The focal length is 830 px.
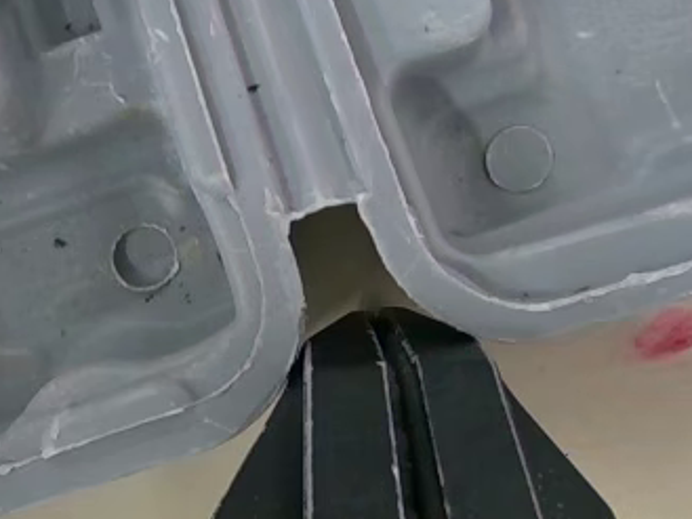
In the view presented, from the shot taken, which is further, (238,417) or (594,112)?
(594,112)

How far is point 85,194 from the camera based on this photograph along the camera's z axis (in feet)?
0.376

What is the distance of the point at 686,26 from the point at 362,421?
77mm

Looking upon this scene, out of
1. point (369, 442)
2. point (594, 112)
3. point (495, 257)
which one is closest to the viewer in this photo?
point (369, 442)

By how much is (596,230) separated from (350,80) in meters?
0.030

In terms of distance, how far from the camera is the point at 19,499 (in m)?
0.083

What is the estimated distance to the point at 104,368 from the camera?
8.8cm

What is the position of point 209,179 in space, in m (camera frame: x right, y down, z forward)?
(-0.014, -0.008, 0.083)

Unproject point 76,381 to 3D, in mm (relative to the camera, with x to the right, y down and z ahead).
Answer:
(-29, 13, 88)

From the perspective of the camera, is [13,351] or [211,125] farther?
[13,351]

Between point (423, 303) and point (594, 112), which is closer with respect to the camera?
point (423, 303)

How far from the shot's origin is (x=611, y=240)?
0.087 meters

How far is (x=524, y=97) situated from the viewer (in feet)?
0.367

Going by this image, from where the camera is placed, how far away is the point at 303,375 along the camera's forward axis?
0.076 meters

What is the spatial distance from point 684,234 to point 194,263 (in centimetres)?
5.9

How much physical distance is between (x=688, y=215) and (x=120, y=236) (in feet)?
0.235

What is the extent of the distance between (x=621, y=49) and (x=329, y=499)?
0.079 meters

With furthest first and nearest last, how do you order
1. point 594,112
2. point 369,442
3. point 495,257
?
point 594,112
point 495,257
point 369,442

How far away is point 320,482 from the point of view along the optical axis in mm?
64

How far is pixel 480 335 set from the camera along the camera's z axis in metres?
0.084

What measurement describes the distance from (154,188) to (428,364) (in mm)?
53

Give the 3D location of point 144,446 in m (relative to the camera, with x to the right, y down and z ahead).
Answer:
(-0.021, 0.019, 0.082)

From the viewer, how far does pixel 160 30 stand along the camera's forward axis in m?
0.086
